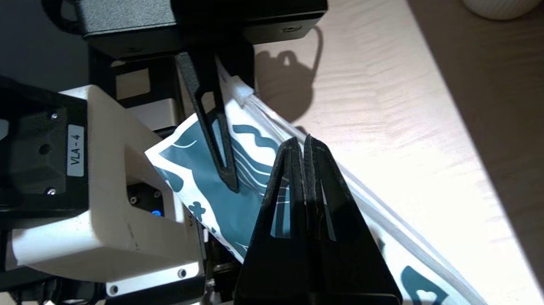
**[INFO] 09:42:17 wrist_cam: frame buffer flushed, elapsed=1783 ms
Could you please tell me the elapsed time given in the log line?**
1783 ms

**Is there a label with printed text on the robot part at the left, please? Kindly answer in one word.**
Yes

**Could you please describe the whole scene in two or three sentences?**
A camera on a robot looks down past black, tapered gripper fingers at a pale, wood-grained surface. Beneath them lies a flat white and teal patterned item that looks like a zip pouch, and white and black robot parts fill the left side. Bright light falls across the surface on the right, with shadows near the robot.

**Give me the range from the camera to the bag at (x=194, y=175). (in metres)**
0.186 meters

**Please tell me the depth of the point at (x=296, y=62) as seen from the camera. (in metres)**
0.383 meters

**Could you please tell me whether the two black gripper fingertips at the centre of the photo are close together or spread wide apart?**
The fingertips are close together.

